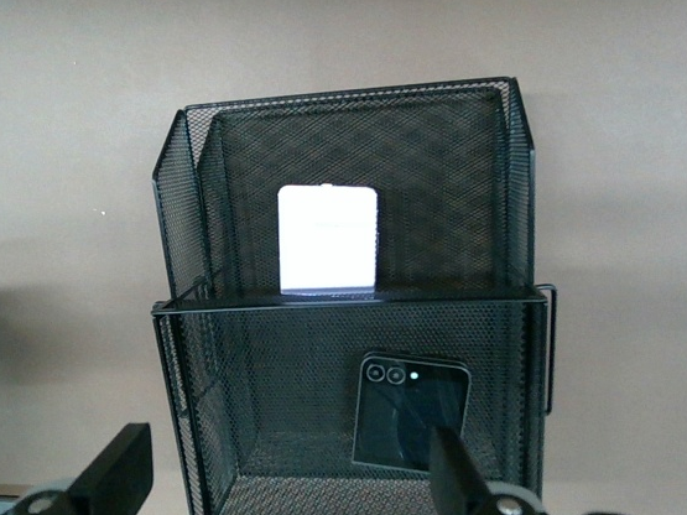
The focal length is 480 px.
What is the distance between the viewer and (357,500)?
38.9 cm

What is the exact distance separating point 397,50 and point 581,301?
0.271 meters

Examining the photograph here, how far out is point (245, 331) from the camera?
1.520ft

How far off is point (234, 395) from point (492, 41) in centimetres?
37.7

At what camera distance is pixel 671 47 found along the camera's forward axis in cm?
38.0

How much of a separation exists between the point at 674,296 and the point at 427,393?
0.858ft

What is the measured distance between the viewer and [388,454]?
1.070 ft

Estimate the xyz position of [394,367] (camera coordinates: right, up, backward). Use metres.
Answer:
(0.033, -0.072, -0.313)

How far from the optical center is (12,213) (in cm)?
47.2

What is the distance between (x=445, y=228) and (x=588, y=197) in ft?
0.399

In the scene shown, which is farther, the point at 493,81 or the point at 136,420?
the point at 136,420

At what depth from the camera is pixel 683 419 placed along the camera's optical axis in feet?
1.459

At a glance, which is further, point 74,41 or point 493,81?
point 74,41

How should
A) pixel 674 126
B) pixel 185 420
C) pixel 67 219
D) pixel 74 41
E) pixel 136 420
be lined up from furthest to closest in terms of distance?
pixel 136 420 → pixel 67 219 → pixel 74 41 → pixel 674 126 → pixel 185 420

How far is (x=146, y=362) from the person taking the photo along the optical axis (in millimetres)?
493

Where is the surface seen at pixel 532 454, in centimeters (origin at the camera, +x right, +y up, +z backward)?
(12.7, -13.3, -32.2)

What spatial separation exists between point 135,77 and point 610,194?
0.429 metres

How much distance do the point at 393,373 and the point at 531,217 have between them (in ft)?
0.432

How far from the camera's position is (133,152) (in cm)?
44.5

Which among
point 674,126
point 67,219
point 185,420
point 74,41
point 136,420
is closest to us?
point 185,420

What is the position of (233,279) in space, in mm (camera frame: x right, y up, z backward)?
(-105, -21, -453)

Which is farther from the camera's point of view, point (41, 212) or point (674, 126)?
point (41, 212)

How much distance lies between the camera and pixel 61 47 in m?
0.430
